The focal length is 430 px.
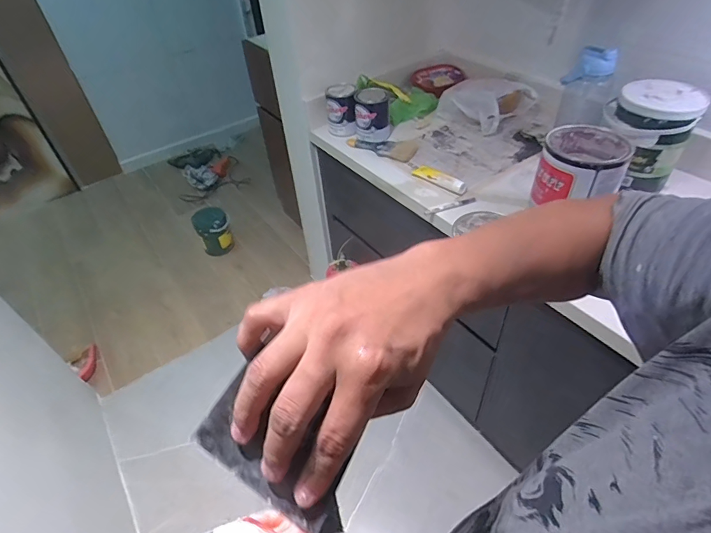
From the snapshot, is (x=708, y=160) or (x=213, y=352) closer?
(x=708, y=160)

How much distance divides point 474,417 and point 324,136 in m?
1.114

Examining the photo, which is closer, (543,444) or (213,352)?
(543,444)

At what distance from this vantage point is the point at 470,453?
1477 millimetres

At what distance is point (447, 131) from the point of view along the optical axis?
1391 millimetres

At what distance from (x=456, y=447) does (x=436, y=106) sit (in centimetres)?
119.2

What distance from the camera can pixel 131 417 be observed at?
5.871 ft

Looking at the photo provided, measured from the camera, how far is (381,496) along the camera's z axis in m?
1.417

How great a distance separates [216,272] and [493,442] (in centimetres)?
158.6

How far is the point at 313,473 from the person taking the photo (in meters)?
0.236

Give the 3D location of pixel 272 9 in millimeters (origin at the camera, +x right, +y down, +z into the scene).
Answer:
(-282, -878, 1452)

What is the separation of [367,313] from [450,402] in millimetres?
1470

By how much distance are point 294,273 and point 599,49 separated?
1.656 metres

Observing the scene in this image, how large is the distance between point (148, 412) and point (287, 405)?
6.212 feet

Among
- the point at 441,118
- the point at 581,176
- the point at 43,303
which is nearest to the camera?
the point at 581,176

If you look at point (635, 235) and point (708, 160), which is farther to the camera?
point (708, 160)

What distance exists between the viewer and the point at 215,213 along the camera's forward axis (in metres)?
2.436

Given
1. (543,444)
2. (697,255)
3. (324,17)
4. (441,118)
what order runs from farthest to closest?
(324,17)
(441,118)
(543,444)
(697,255)

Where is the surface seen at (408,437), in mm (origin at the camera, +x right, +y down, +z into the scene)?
(188, 603, 1503)

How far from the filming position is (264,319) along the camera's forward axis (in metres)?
0.259

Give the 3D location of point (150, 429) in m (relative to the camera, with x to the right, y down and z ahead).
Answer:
(-0.865, 0.685, 1.790)

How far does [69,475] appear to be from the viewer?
1.154 meters

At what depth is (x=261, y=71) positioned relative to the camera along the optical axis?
2071 millimetres
